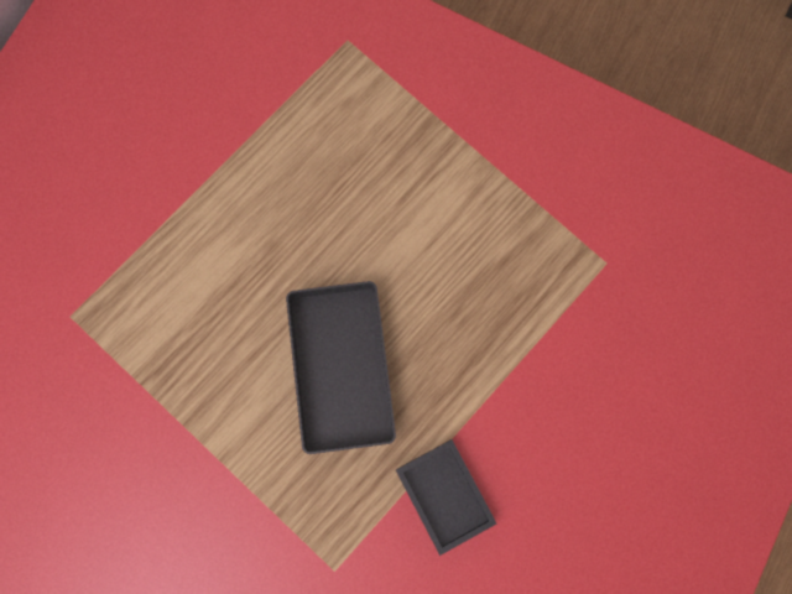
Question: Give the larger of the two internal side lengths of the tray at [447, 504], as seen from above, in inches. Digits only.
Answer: 3.2

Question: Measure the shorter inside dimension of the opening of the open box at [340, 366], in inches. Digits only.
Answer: 3.4

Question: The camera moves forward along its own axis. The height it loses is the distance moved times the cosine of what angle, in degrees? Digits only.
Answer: 10

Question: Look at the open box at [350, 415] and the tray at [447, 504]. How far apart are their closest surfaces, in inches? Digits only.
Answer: 1.0

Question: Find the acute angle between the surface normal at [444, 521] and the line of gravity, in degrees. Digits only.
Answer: 0

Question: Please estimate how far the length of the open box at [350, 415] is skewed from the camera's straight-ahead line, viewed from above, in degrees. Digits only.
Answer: 12

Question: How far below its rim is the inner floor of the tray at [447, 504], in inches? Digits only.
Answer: 0.4

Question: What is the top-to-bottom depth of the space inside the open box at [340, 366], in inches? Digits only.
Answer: 1.2

